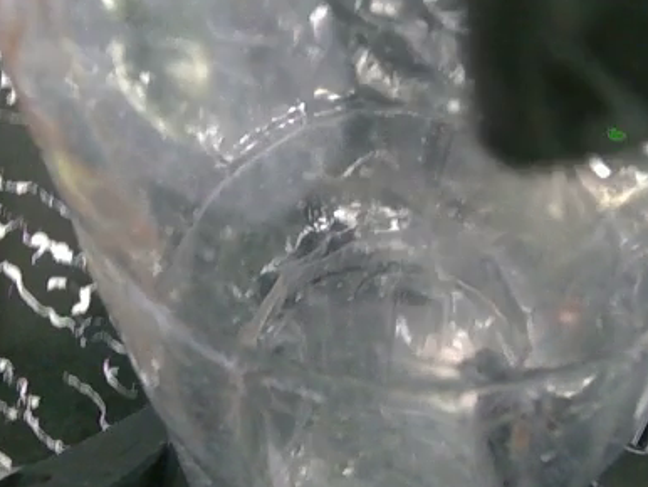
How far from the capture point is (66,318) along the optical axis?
419mm

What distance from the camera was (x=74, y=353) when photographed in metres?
0.41

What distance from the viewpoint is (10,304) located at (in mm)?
423

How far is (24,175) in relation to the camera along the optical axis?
17.44 inches

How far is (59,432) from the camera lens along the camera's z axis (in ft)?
1.32

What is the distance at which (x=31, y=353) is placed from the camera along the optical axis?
415 mm

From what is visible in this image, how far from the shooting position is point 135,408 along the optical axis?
40.2 cm

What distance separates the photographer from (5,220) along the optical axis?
0.44 metres
